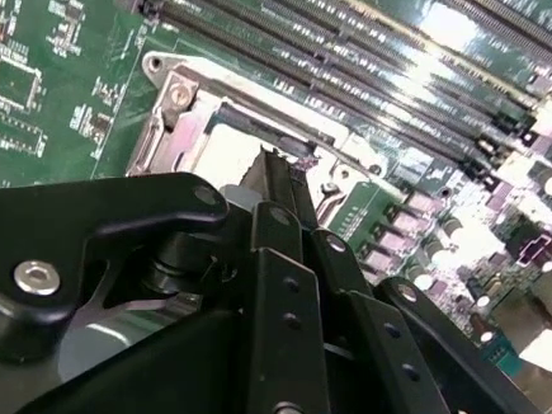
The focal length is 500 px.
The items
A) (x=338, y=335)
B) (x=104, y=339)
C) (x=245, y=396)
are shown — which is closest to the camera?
(x=245, y=396)

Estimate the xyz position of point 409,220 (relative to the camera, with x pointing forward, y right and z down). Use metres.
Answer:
(0.209, 0.054, 0.006)

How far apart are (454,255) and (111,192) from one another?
0.173m

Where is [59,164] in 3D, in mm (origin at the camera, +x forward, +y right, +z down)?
(195, -87, -17)

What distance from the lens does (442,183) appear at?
210mm

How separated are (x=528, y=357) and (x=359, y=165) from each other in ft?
0.360

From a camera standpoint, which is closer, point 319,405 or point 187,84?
point 319,405

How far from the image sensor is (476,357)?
10.7 centimetres

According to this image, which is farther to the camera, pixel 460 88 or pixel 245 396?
pixel 460 88

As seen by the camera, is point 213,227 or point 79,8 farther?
point 79,8

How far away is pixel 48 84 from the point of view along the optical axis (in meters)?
0.180

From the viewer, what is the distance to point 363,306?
9.8 cm

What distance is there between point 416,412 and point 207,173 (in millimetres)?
134

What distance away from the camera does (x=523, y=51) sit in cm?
18.6

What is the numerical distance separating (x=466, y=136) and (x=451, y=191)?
0.084 ft

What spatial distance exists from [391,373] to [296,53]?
0.127 m

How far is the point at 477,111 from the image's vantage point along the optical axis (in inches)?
7.56

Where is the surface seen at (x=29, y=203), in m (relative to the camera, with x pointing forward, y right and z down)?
(0.081, -0.041, -0.001)

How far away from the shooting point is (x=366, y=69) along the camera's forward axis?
0.603ft

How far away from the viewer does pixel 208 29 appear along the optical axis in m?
0.172

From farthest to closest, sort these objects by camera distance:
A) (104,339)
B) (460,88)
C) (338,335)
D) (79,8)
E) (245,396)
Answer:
(104,339) > (460,88) > (79,8) > (338,335) > (245,396)

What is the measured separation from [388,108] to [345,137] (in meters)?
0.019

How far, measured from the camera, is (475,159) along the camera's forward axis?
0.199m
